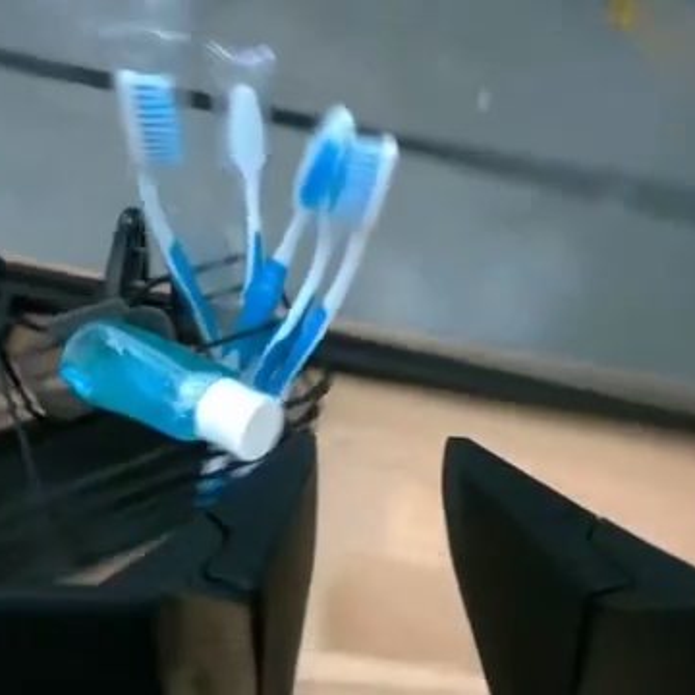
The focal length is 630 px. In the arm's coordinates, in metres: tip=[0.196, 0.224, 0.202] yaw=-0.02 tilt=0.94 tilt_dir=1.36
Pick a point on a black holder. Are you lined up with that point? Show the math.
Black holder: at (35, 454)
Where the gripper would land if lowered straight down: (232, 637)
Offset right in the picture ≈ -0.101 m
Offset up in the picture ≈ 0.076 m
Picture right, in the arm's axes = (cos(yaw), sin(yaw)) = (cos(-0.02), sin(-0.02)) = (1.000, -0.020)
Picture up, in the arm's axes = (-sin(yaw), cos(yaw)) = (0.020, 1.000)
Move = offset right × picture right + offset up × picture up = -0.101 × (1.000, -0.020) + 0.076 × (0.020, 1.000) = (-0.099, 0.078) m
Goal = tip + move = (0.196, 0.224) + (-0.099, 0.078) = (0.097, 0.302) m
Length of the move = √((-0.099)² + 0.078²) = 0.126 m
Lined up (within 0.02 m)? 0.126 ≥ 0.02, so no
